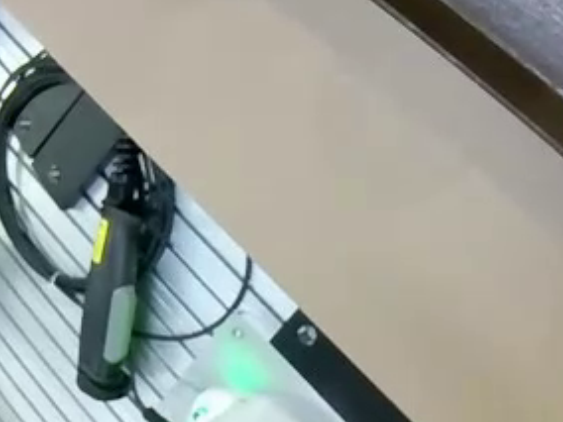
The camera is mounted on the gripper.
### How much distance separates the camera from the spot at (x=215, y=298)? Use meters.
0.601 m from the camera.

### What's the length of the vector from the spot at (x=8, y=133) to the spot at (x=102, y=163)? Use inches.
Somewhere around 5.1 in.

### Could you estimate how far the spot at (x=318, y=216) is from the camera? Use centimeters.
The camera is 39.1 cm from the spot at (x=318, y=216).

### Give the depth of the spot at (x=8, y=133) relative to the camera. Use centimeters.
About 68.6 cm from the camera.

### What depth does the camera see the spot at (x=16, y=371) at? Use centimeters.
Its depth is about 73.4 cm.

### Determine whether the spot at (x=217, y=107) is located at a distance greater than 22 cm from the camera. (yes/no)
yes

